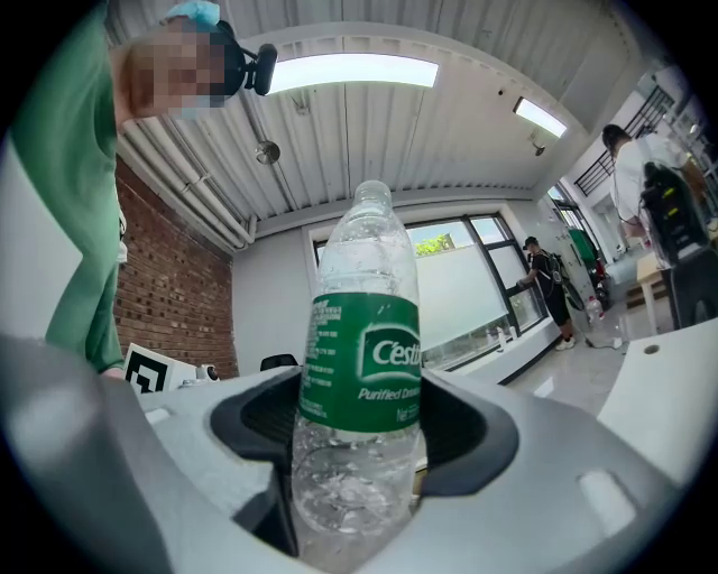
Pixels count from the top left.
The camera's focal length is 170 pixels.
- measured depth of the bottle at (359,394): 5.5 centimeters
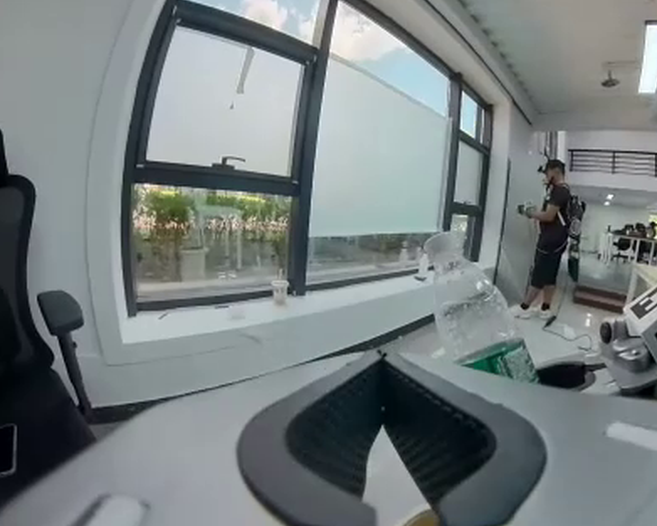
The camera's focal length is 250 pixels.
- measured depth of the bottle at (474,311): 17.5 centimeters
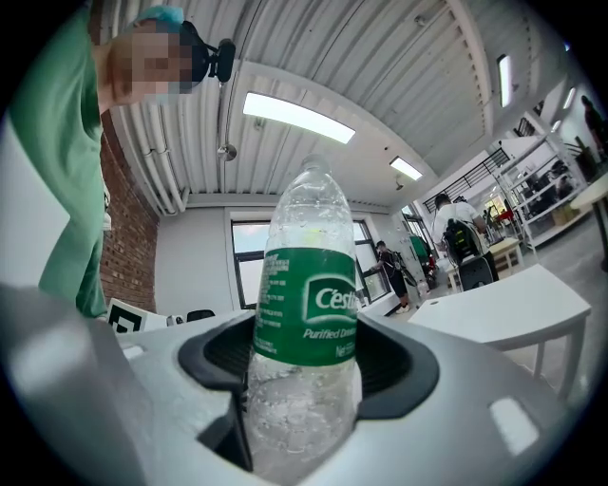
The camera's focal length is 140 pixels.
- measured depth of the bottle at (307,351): 5.1 centimeters
